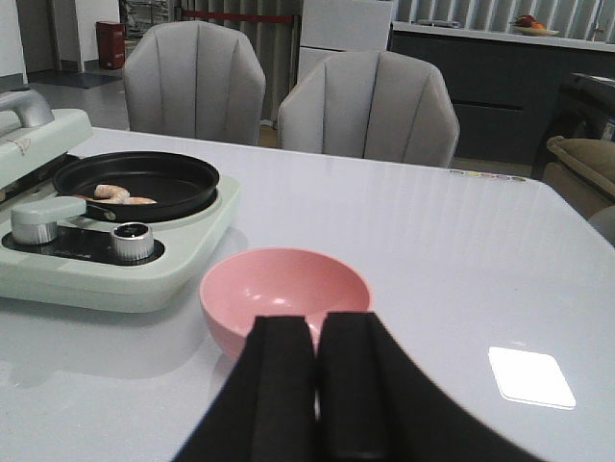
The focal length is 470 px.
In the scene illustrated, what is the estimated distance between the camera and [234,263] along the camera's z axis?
0.397 meters

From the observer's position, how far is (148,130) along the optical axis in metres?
1.700

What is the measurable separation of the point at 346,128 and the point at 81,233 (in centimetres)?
101.0

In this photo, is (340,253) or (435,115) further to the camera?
(435,115)

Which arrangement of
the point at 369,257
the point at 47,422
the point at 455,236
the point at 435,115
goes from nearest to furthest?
the point at 47,422 → the point at 369,257 → the point at 455,236 → the point at 435,115

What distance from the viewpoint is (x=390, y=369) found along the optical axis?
8.5cm

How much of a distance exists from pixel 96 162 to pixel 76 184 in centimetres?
4.1

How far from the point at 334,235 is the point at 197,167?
0.611 feet

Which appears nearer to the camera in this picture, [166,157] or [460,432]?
[460,432]

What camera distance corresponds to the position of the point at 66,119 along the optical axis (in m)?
0.521

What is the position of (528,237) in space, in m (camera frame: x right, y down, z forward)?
(0.303, 0.024, 0.644)

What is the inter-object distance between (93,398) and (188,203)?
0.633 ft

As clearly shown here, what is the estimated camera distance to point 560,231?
0.671 meters

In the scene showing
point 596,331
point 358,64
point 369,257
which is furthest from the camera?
point 358,64

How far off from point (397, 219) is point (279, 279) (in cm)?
29.1

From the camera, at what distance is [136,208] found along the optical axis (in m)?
0.435

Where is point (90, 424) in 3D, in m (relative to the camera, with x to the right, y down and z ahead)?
(-0.139, 0.133, 0.311)

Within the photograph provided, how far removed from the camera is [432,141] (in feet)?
4.004

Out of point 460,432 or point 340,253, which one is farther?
point 340,253

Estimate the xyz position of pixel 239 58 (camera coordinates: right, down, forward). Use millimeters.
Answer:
(-233, -575, 1694)

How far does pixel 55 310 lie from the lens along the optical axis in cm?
41.1

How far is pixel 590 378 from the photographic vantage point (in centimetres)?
39.5

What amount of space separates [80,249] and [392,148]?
103.8 cm
